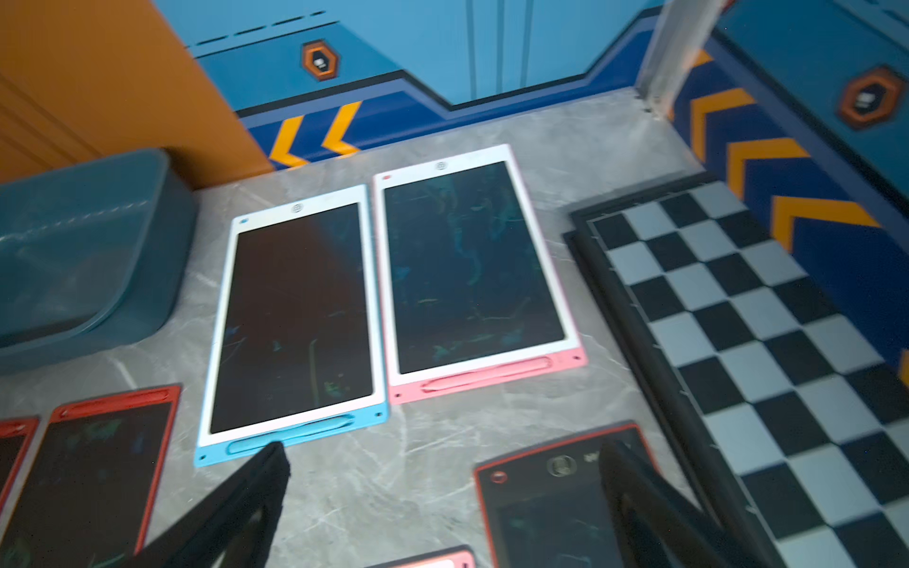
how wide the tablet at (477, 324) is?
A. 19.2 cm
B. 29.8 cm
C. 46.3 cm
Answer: A
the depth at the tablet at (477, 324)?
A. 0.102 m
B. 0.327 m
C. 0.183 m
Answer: B
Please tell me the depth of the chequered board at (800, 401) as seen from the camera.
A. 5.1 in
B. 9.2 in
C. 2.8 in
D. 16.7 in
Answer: B
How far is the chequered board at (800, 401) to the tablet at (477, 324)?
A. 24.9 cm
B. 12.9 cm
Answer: A
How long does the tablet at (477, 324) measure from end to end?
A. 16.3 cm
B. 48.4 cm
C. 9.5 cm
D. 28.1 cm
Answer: D
